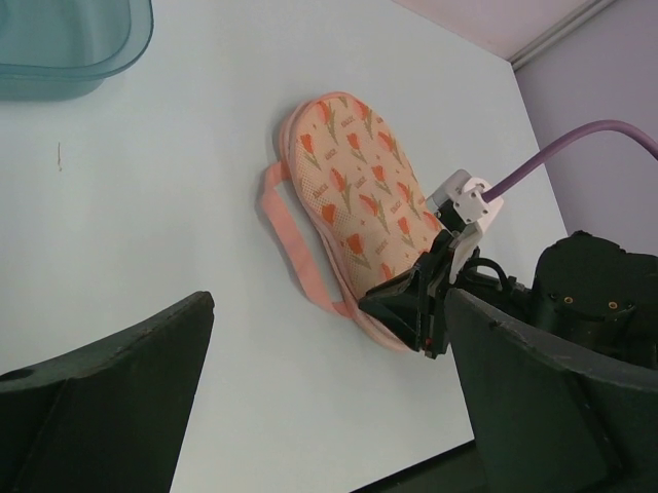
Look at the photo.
Seen from the camera, of pixel x=509, y=459 and pixel x=221, y=457 the further one is pixel x=221, y=457.
From the viewpoint of this photo, pixel x=398, y=168 is 52.6 centimeters away.
Relative to the camera, pixel x=518, y=414 sits at a depth of 9.1 centimeters.
Along the camera's viewing axis, pixel x=578, y=216 is 81.4 centimeters out.
The 3D distance between pixel x=41, y=141 and pixel x=221, y=457 comes to 28.7 centimeters.
From where the picture was taken, pixel x=178, y=263 is about 34.2 centimeters away.
The distance from the camera to pixel x=41, y=141 is 31.0 centimeters.
distance from pixel x=509, y=459 to pixel x=518, y=414 is roughly 1.4 centimeters
